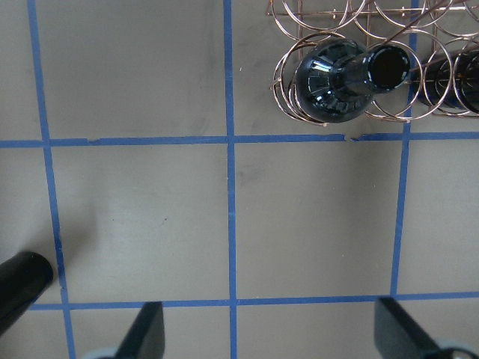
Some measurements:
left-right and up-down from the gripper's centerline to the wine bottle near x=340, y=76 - Right 0.062 m, up 0.126 m
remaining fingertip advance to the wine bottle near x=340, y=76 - 0.110 m
